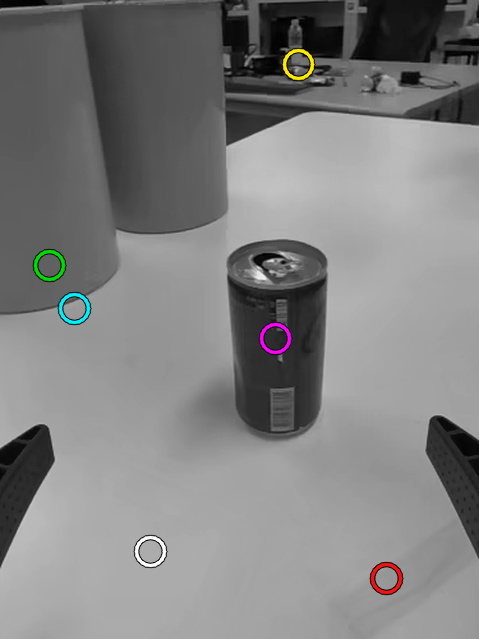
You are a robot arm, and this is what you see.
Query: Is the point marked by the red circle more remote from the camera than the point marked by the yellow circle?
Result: Nope.
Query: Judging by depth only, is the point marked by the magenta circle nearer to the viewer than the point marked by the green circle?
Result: Yep.
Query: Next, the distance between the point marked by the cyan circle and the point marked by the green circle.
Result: approx 4.3 centimeters
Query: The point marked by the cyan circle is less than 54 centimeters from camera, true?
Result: Yep.
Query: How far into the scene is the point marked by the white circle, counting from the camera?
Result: Estimated at 23.7 centimeters.
